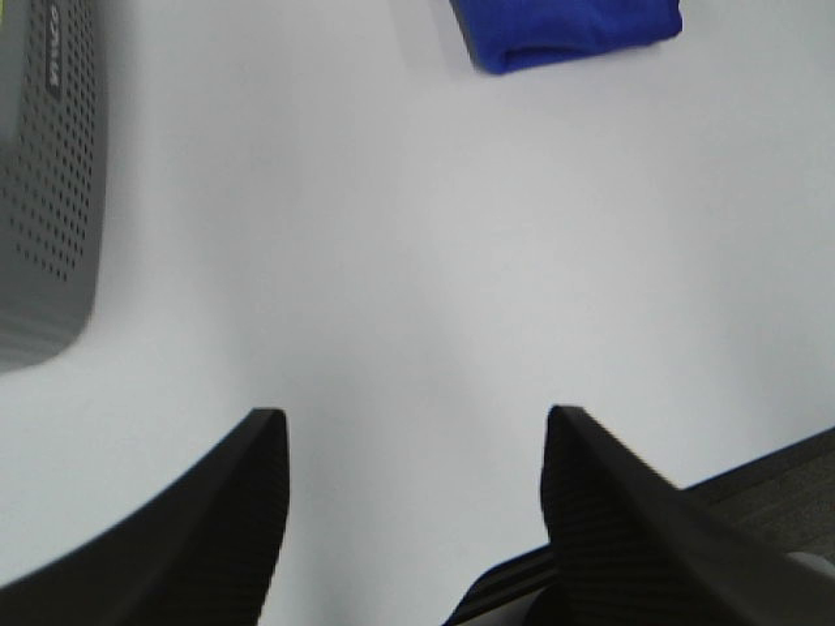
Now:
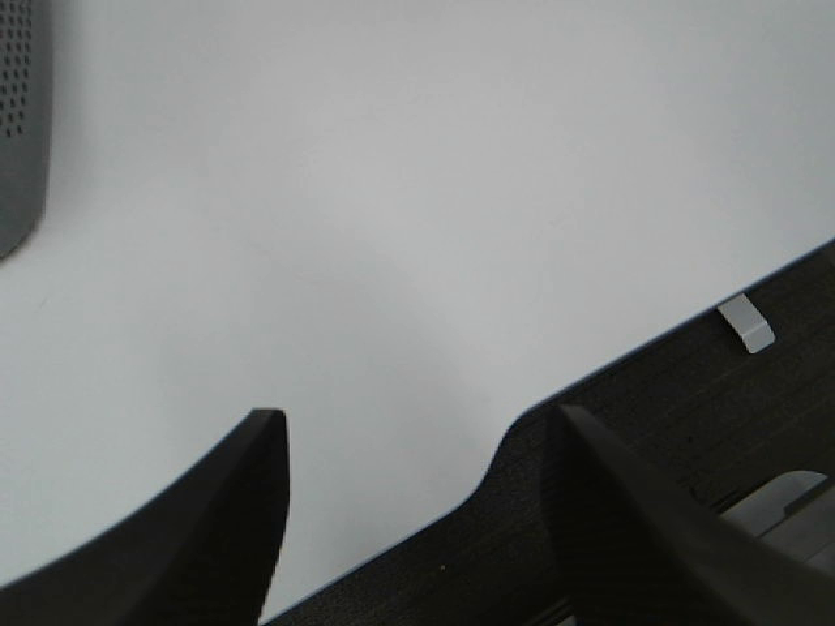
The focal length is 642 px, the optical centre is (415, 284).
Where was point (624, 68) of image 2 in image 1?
[647, 240]
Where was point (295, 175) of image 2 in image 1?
[331, 304]
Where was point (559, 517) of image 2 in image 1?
on the gripper
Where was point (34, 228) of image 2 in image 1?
[85, 323]
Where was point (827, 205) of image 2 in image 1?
[783, 412]
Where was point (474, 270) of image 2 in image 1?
[474, 427]
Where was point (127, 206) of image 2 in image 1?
[173, 313]
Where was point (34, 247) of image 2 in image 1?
[84, 343]
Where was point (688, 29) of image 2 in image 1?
[714, 207]
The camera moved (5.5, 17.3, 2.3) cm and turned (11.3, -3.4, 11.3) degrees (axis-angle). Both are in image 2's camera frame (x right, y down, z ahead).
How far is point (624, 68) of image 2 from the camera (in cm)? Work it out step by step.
Same point in image 1: (647, 240)
Lens distortion: small
Corrected for the turn = (647, 240) rotated by (-11.3, 3.4, -11.3) degrees = (690, 317)
Shift in y = 317 − 68 = 249 px
Pixels from centre = 317 − 284 = 33 px
Depth = (focal length × move down − pixels from centre × move ahead) / shift = (642 × 17.3 − 33 × 2.3) / 249 = (11106.6 − 75.9) / 249 = 11030.7 / 249 = 44.3 cm
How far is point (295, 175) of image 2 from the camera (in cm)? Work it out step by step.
Same point in image 1: (331, 304)
Lens distortion: small
Corrected for the turn = (331, 304) rotated by (-11.3, 3.4, -11.3) degrees = (386, 445)
Shift in y = 445 − 175 = 270 px
Pixels from centre = 445 − 284 = 161 px
Depth = (focal length × move down − pixels from centre × move ahead) / shift = (642 × 17.3 − 161 × 2.3) / 270 = (11106.6 − 370.3) / 270 = 10736.3 / 270 = 39.8 cm
